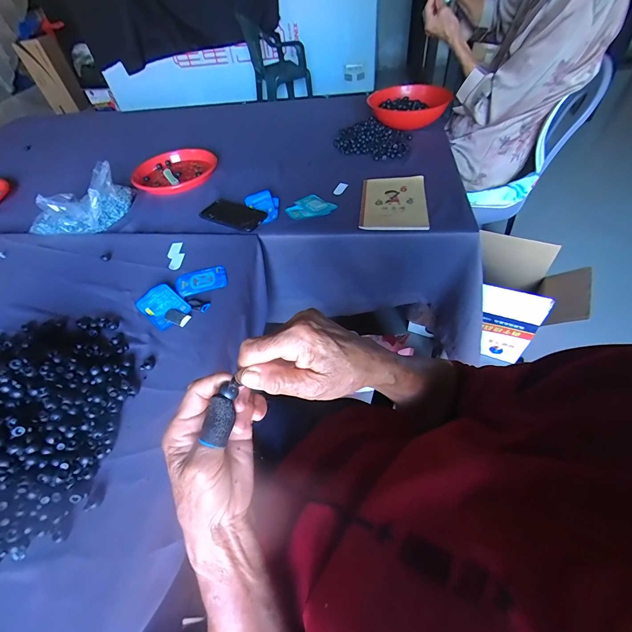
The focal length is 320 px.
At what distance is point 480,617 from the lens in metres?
0.162

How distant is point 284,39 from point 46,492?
266.1cm

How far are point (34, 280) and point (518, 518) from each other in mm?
876

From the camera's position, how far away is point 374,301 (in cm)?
88.1

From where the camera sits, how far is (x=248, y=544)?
0.847 feet

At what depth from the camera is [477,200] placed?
1.003 meters

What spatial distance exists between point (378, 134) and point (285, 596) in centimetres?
105.3

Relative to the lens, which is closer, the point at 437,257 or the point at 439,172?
the point at 437,257

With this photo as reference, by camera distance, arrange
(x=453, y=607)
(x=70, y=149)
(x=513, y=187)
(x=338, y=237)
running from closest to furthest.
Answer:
(x=453, y=607) < (x=338, y=237) < (x=513, y=187) < (x=70, y=149)

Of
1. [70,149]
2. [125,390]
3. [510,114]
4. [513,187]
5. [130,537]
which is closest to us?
[130,537]

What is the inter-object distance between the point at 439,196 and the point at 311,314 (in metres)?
0.606

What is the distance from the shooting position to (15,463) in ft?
1.260

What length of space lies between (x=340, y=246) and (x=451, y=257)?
239mm

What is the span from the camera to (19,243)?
29.91 inches

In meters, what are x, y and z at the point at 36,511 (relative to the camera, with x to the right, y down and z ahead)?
(-0.324, 0.226, 0.375)

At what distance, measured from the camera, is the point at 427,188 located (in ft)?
2.468

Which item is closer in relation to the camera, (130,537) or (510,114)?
(130,537)

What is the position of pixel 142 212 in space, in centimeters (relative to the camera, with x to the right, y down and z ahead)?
(-43.0, -25.7, 80.5)

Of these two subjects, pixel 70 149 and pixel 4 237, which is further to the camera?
pixel 70 149

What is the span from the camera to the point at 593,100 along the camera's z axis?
1.480 meters

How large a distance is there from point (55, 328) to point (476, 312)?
0.847 meters

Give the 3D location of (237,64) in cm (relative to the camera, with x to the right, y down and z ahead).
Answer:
(-55.3, -176.2, 227.0)

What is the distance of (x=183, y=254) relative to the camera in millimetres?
682
